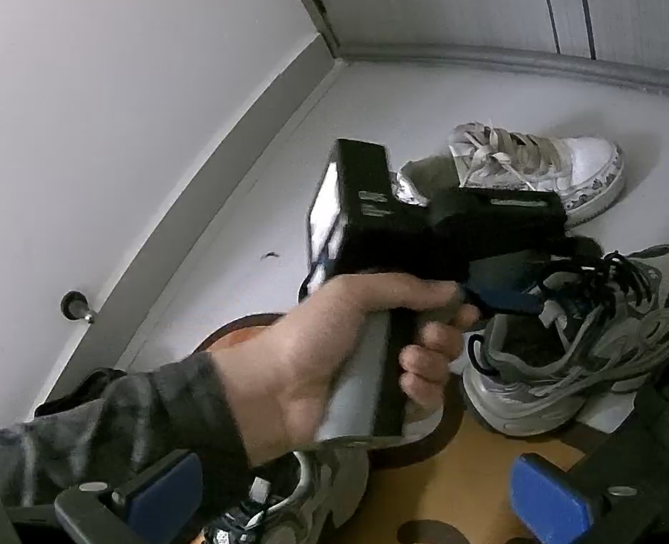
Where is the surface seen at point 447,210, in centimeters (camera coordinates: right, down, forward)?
(6.1, -3.4, 28.1)

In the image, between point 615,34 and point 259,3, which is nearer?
point 615,34

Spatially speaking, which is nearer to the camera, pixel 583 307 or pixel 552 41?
pixel 583 307

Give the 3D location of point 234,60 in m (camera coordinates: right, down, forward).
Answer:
(-0.169, -0.359, 0.836)

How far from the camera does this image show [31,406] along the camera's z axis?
683 millimetres

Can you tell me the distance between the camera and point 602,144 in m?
0.550

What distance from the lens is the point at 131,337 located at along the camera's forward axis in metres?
0.787

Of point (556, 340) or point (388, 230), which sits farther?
point (556, 340)

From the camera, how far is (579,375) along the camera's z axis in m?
0.398

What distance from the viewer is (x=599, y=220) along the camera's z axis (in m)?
0.560

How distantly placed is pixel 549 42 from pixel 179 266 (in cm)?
67.7

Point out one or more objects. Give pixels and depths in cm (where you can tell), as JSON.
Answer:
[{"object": "grey running shoe", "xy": [588, 343], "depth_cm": 39.0}, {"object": "floor", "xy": [367, 135]}]

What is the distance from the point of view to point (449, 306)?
11.73 inches

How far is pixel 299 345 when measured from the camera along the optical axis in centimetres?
27.0

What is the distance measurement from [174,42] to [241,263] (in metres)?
0.367

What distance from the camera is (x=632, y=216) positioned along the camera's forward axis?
54.3 cm

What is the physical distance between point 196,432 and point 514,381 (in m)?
0.258

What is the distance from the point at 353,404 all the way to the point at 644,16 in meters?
0.652
